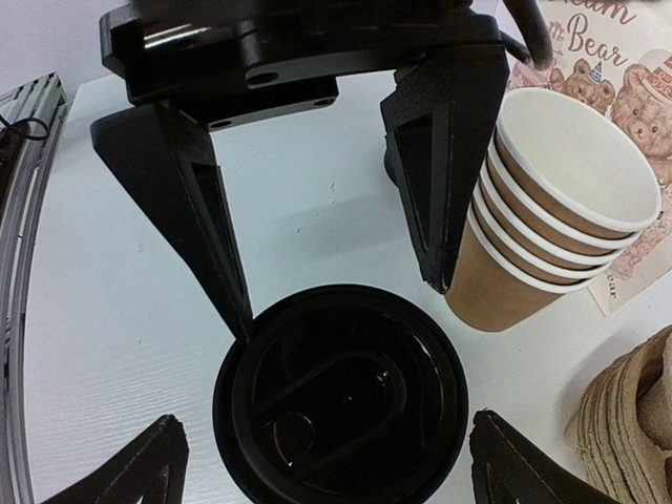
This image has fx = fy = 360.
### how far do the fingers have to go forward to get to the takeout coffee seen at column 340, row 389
17 millimeters

